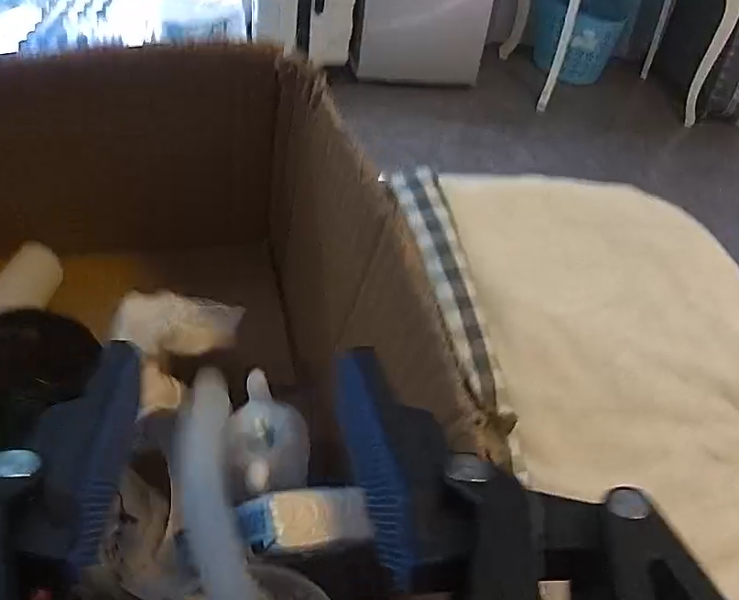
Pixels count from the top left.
**Question:** distance camera the spot at pixel [397, 223]
[A] 10.5 inches
[B] 7.4 inches
[C] 21.3 inches
[D] 15.0 inches
**Answer:** B

**Question:** What distance is there between the spot at pixel [653, 45] and the spot at pixel [335, 254]?
[A] 43.3 inches
[B] 90.9 inches
**Answer:** B

**Question:** I want to know how far the spot at pixel [363, 583] is from the camera.
[A] 20.6 inches
[B] 13.5 inches
[C] 8.8 inches
**Answer:** C

**Question:** In this picture, how far from the camera is the spot at pixel [335, 254]?
[A] 17.5 inches
[B] 9.3 inches
[C] 4.9 inches
**Answer:** B

**Question:** Now find how far the spot at pixel [363, 583] is from the spot at pixel [364, 378].
[A] 6.5 inches
[B] 4.3 inches
**Answer:** A

**Question:** Range to the spot at pixel [346, 88]?
[A] 98.1 inches
[B] 63.4 inches
[C] 151.9 inches
**Answer:** B

**Question:** In the actual world, the spot at pixel [261, 160] is how far from the spot at pixel [346, 88]?
[A] 56.5 inches
[B] 82.5 inches
[C] 38.7 inches
[D] 120.5 inches
**Answer:** A

